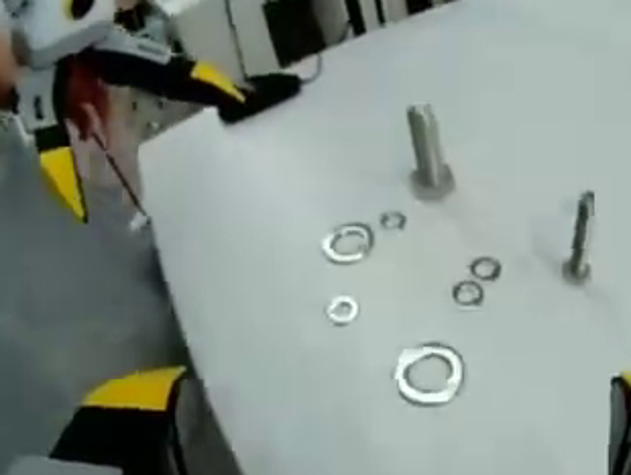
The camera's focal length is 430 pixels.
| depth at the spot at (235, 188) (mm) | 402 |
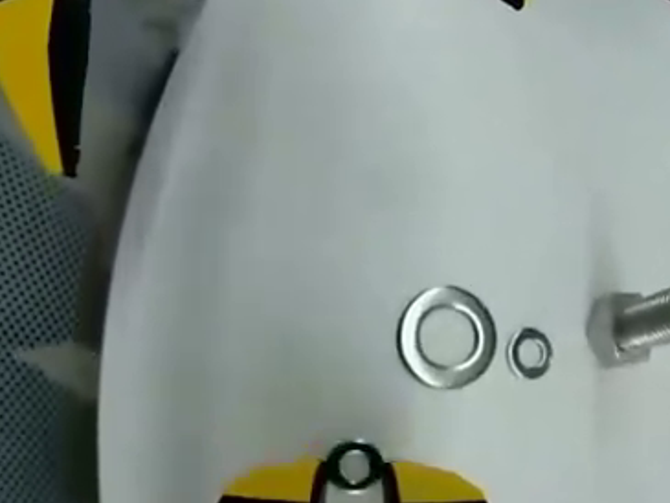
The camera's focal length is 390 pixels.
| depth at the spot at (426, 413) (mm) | 121 |
